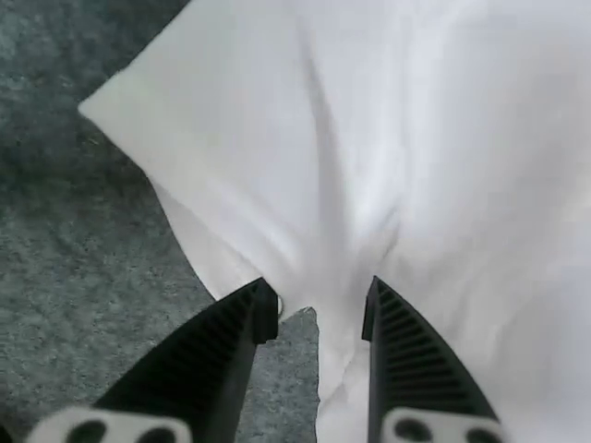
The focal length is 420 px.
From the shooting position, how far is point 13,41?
0.129 m

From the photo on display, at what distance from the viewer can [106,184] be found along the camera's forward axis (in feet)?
0.501

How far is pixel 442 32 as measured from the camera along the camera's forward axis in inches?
4.96

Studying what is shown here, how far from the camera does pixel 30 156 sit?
5.80 inches

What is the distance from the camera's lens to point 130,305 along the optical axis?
7.07 inches

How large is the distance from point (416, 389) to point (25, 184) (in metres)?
0.149

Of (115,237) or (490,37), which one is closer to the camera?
(490,37)

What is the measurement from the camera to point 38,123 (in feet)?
0.464

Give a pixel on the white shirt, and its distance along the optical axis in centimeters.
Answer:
(368, 138), 13.1 centimeters

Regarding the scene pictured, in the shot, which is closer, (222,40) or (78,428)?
(78,428)

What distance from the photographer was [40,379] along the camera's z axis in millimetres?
204

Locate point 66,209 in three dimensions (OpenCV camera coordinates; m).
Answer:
(-0.090, -0.005, 0.158)

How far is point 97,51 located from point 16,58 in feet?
0.088

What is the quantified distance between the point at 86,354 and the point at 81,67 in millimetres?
131

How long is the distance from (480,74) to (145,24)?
0.342 ft

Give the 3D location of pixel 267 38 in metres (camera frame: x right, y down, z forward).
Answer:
(-0.011, -0.056, 0.128)

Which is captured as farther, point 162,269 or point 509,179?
point 162,269

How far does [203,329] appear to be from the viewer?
10.4 centimetres
